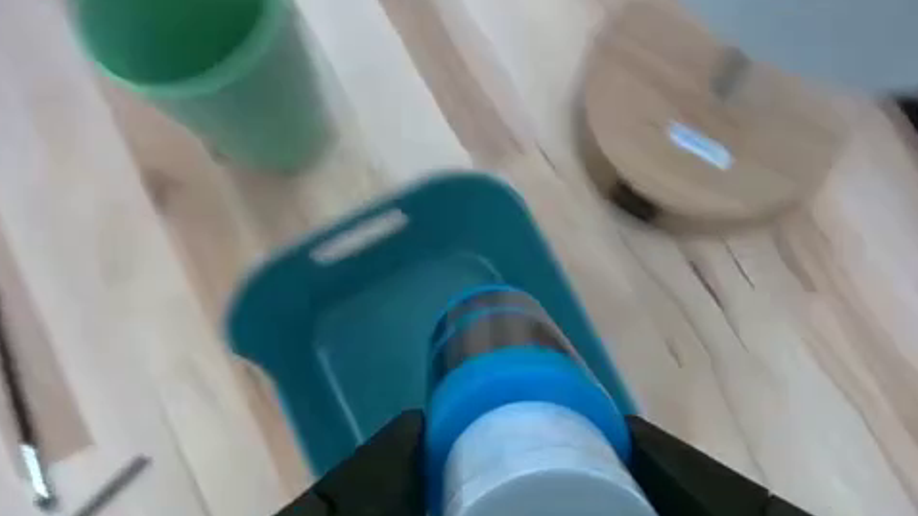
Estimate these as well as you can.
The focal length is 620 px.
Sideways adjustment for the blue paint bottle at [519, 472]? Answer in millimeters. 5 left
i need the depth for the blue paint bottle at [519, 472]
Answer in millimeters. Number only. 69
